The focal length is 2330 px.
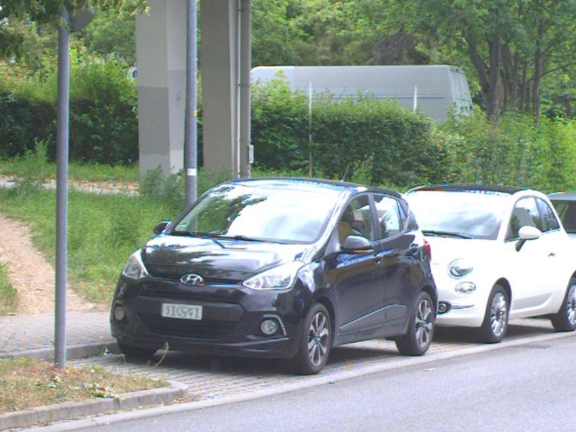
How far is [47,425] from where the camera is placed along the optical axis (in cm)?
1384

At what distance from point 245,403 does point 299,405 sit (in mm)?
437

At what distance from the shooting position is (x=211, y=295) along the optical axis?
18.0 metres

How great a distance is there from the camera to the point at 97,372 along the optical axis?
16232 mm

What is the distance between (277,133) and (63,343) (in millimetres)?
17279

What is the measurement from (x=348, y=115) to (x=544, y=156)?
22.9ft

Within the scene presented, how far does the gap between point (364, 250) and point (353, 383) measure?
1.32m

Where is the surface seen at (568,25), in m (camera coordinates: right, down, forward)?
(5.19, -3.50, 42.86)

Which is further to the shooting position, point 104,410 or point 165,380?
point 165,380

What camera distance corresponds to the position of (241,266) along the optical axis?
59.4 ft

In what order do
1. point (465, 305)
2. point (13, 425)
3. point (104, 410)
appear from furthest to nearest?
1. point (465, 305)
2. point (104, 410)
3. point (13, 425)

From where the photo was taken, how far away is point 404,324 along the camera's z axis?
63.8 ft

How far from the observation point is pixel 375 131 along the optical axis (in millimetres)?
39229

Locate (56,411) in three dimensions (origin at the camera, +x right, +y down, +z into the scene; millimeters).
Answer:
(-1385, 1163, 14076)

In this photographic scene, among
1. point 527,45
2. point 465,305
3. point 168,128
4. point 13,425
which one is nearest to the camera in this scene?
point 13,425

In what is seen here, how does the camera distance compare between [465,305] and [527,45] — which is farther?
[527,45]

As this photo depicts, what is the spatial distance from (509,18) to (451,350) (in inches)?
895

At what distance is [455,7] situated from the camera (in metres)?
42.8

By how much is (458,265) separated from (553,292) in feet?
5.10

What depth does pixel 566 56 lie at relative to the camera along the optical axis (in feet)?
161

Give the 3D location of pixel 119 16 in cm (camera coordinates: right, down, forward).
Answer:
(-108, -127, 1506)

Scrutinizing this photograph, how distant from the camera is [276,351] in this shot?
17.6m
